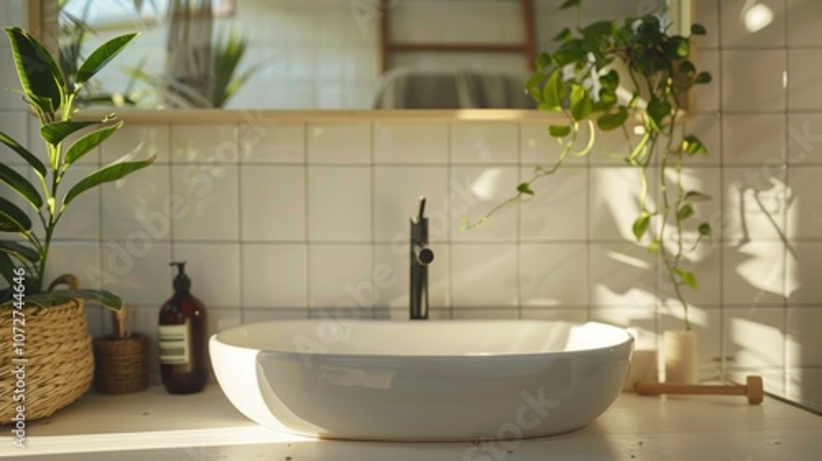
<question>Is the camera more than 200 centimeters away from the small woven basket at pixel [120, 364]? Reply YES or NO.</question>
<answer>NO</answer>
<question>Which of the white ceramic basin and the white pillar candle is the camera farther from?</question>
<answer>the white pillar candle</answer>
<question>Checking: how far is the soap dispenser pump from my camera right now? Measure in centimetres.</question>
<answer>approx. 170 centimeters</answer>
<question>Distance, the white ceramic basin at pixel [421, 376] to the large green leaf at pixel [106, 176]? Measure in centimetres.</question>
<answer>approx. 54 centimeters</answer>
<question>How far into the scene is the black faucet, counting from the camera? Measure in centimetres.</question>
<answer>approx. 171 centimeters</answer>
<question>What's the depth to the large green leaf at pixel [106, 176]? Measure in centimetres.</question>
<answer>approx. 158 centimeters</answer>
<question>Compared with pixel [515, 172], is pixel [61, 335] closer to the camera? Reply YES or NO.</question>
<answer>YES</answer>
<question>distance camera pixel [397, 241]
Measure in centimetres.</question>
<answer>approx. 180 centimeters</answer>
